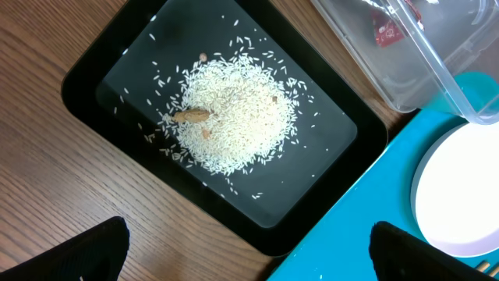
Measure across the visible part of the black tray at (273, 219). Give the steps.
True span ~ 27.0 cm
Opposite edges: (117, 13), (338, 198)
Apparent span = sqrt((338 - 117)**2 + (198 - 13)**2) = 288 px
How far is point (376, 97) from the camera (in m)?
0.294
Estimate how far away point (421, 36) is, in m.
0.174
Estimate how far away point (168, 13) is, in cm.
24.3
